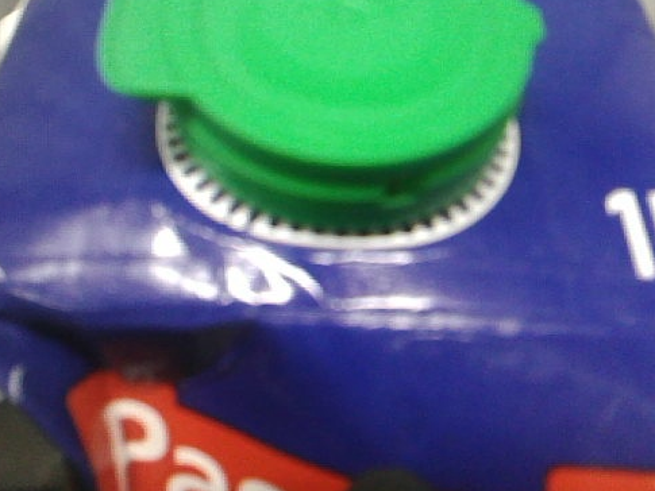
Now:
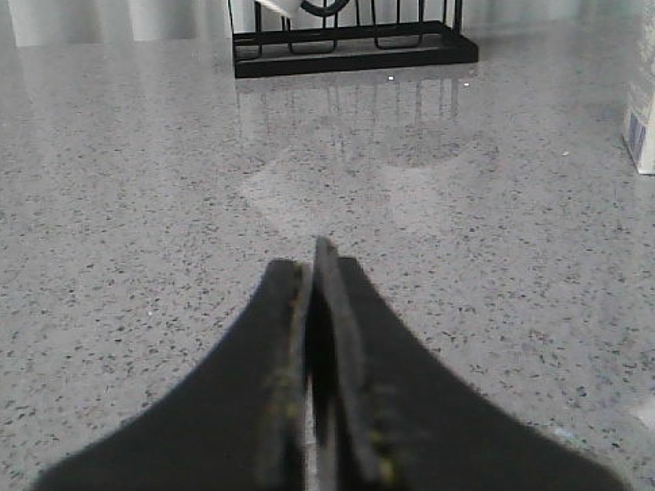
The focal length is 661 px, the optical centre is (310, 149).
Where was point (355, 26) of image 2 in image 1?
hidden
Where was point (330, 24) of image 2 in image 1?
hidden
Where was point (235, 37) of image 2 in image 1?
hidden
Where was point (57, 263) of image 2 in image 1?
out of view
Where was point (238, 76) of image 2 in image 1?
hidden
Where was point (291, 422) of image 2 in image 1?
on the gripper
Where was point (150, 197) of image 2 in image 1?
out of view
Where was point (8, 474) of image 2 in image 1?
out of view
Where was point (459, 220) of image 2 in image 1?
out of view
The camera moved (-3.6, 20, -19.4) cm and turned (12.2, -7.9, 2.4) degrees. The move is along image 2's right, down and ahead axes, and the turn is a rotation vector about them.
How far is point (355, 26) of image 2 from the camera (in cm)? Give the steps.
In image 1: hidden, so can't triangulate
Depth: about 71.4 cm
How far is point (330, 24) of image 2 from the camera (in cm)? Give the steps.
In image 1: hidden, so can't triangulate
Depth: about 72.3 cm
